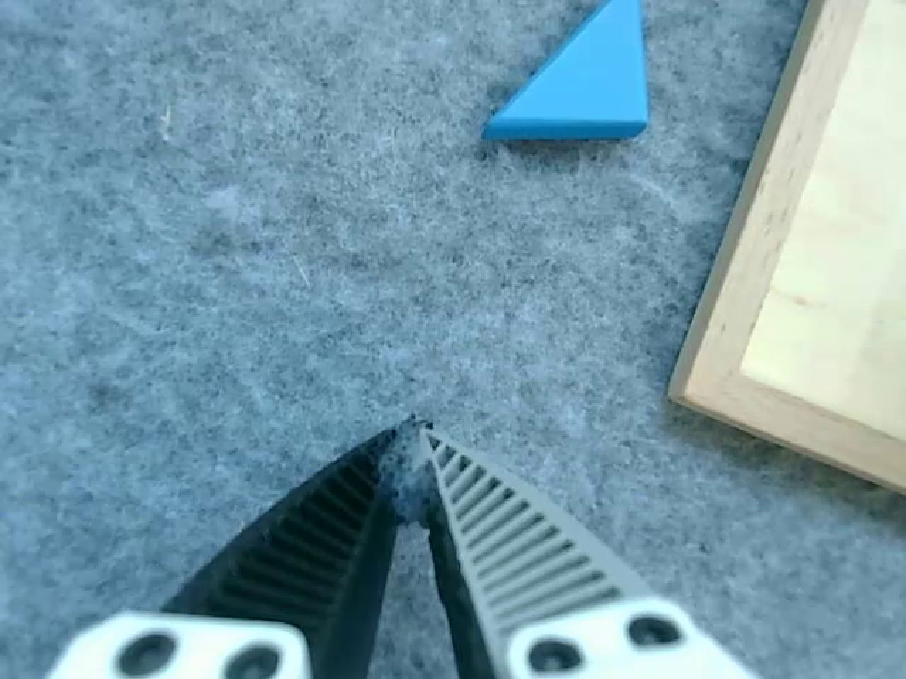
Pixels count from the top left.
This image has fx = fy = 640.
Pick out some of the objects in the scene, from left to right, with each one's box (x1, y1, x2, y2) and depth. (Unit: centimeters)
blue triangle block: [484, 0, 648, 139]; 13.1 cm
wooden tray: [671, 0, 906, 491]; 13.6 cm

